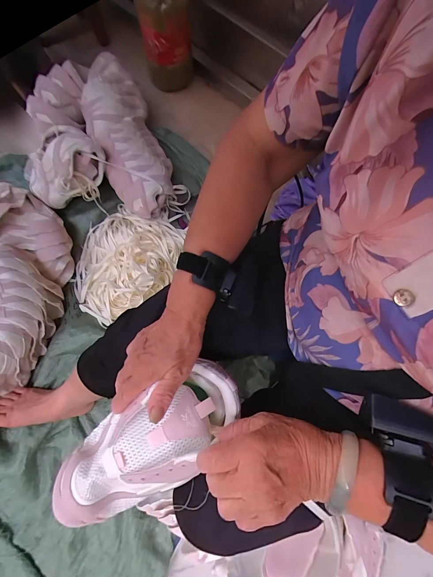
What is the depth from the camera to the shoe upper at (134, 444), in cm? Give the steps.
Opposite edges: (198, 360), (105, 521)
Actual size across the line of sight ≈ 20.6 cm
Size in the image = √((198 − 105)² + (521 − 360)²) = 186 px
Focal length ≈ 270 px
Depth = focal length × actual size ÷ size in the image = 270 × 20.6 ÷ 186 = 29.9 cm
